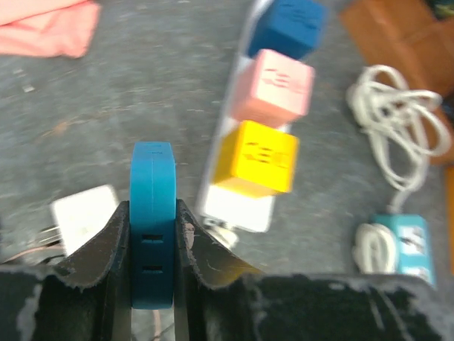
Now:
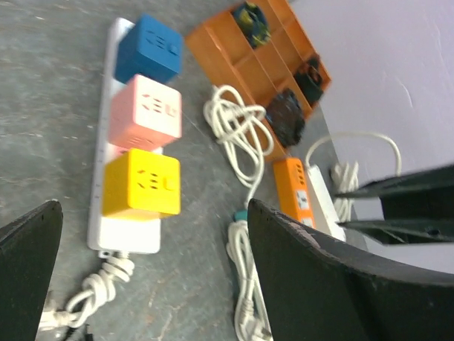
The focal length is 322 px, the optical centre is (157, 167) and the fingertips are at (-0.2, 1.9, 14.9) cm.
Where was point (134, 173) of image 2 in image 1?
[244, 144]
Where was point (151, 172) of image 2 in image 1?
[264, 146]
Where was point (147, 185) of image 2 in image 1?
[256, 157]
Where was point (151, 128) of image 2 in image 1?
[272, 103]
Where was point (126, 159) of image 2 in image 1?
[238, 130]
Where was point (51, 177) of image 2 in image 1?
[173, 143]
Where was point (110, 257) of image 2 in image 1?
[215, 226]
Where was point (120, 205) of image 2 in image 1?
[225, 173]
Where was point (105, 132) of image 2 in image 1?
[228, 107]
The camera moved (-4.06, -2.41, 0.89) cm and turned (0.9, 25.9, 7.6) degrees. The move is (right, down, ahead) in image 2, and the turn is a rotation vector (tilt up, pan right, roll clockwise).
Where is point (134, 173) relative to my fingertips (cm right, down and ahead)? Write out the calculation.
In image 1: (244, 144)
Lens distortion: small
Without the rotation = (244, 144) rotated by (-0.9, -25.9, -7.6) degrees = (93, 148)
Disparity in x = 93 - 134 = -41 px
Pixels from centre = 93 - 157 = -64 px
Depth = (focal length * move right - pixels from centre * move ahead) / disparity = (322 * (-4.06) - (-64) * 0.89) / (-41) = (-1307.32 - (-56.96)) / (-41) = -1250.36 / (-41) = 30.5 cm
Right of the camera = (x - centre x) * depth / focal length = (134 - 157) * 30.5 / 322 = -2.2 cm
Down from the camera = (y - centre y) * depth / focal length = (173 - 167) * 30.5 / 322 = 0.6 cm
Offset = (right, down, depth) - fingertips = (-2.2, 0.6, 30.5) - (-0.2, 1.9, 14.9) = (-2.0, -1.3, 15.6) cm
Between the fingers? no
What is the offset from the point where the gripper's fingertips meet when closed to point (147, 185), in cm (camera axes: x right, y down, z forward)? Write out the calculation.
In image 1: (256, 157)
Lens distortion: small
Without the rotation = (256, 157) rotated by (-0.9, -25.9, -7.6) degrees = (106, 159)
Disparity in x = 106 - 147 = -41 px
Pixels from centre = 106 - 157 = -51 px
Depth = (focal length * move right - pixels from centre * move ahead) / disparity = (322 * (-4.06) - (-51) * 0.89) / (-41) = (-1307.32 - (-45.39)) / (-41) = -1261.93 / (-41) = 30.8 cm
Right of the camera = (x - centre x) * depth / focal length = (147 - 157) * 30.8 / 322 = -1.0 cm
Down from the camera = (y - centre y) * depth / focal length = (185 - 167) * 30.8 / 322 = 1.7 cm
Offset = (right, down, depth) - fingertips = (-1.0, 1.7, 30.8) - (-0.2, 1.9, 14.9) = (-0.8, -0.2, 15.9) cm
Between the fingers? no
